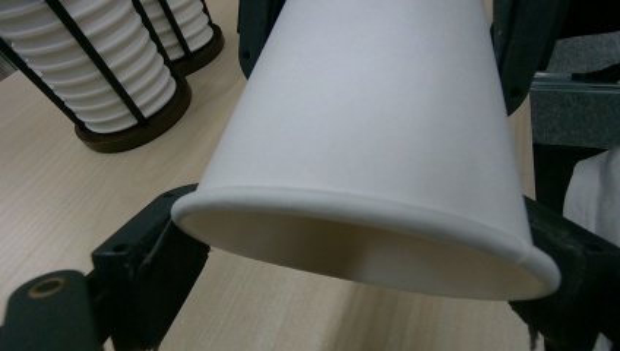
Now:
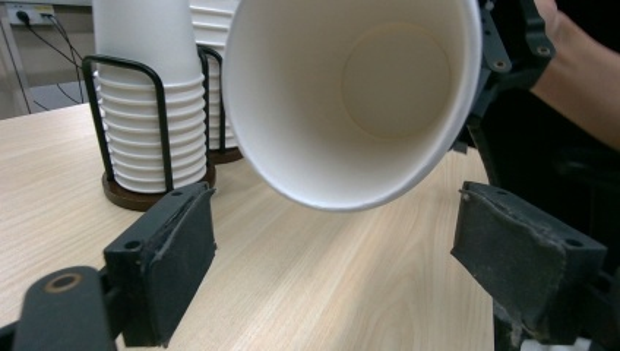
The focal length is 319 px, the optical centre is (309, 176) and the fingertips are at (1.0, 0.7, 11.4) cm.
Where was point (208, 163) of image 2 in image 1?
[175, 76]
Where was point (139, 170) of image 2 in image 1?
[101, 109]
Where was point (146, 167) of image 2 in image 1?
[105, 103]
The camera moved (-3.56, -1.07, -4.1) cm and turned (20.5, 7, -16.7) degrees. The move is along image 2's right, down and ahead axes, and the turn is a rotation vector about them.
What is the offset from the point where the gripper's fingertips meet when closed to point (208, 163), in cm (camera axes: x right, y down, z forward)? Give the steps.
Same point in image 1: (175, 76)
Lens distortion: small
Without the rotation = (175, 76) rotated by (-20.5, -7, 16.7) degrees = (156, 151)
Shift in x = 156 - 208 = -52 px
Pixels from centre = 156 - 309 = -153 px
Depth = (focal length * move right - pixels from centre * move ahead) / shift = (319 * (-3.56) - (-153) * (-4.1)) / (-52) = (-1135.64 - 627.3) / (-52) = -1762.94 / (-52) = 33.9 cm
Right of the camera = (x - centre x) * depth / focal length = (208 - 309) * 33.9 / 319 = -10.7 cm
Down from the camera = (y - centre y) * depth / focal length = (163 - 176) * 33.9 / 319 = -1.4 cm
Offset = (right, down, depth) - fingertips = (-10.7, -1.4, 33.9) - (1.0, 0.7, 11.4) = (-11.7, -2.1, 22.5) cm
Between the fingers? no
